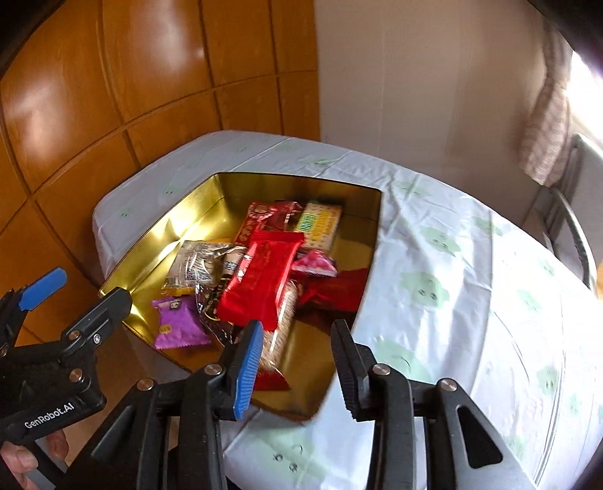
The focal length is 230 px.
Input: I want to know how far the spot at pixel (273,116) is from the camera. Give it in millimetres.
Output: 1002 mm
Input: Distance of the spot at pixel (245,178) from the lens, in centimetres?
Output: 34.4 cm
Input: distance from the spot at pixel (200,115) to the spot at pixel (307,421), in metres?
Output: 0.965 m
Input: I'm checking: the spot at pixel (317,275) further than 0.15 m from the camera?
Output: yes
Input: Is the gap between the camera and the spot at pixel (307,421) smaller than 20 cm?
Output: yes
